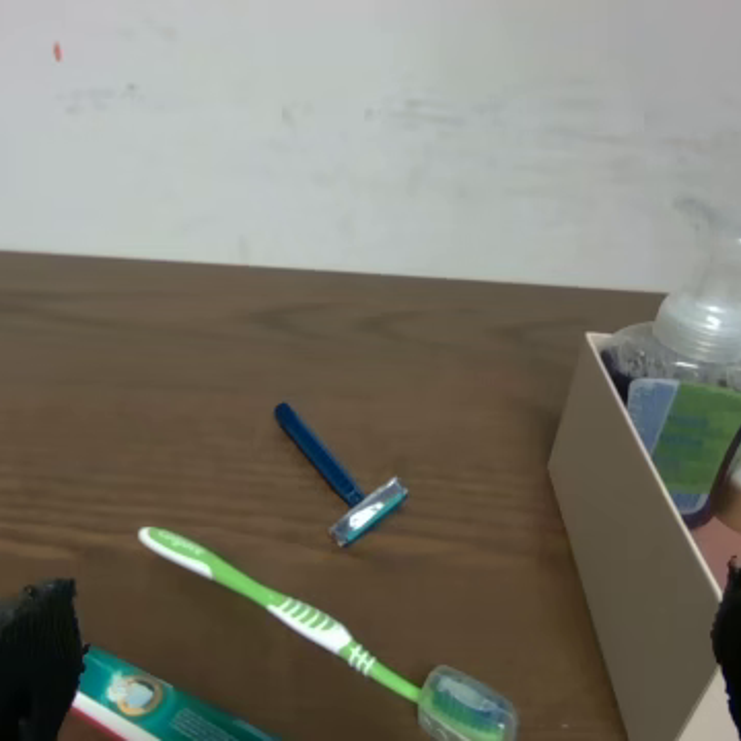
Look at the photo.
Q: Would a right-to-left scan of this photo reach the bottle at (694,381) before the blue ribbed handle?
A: Yes.
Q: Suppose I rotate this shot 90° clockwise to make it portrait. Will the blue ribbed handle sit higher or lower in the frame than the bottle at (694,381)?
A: Higher.
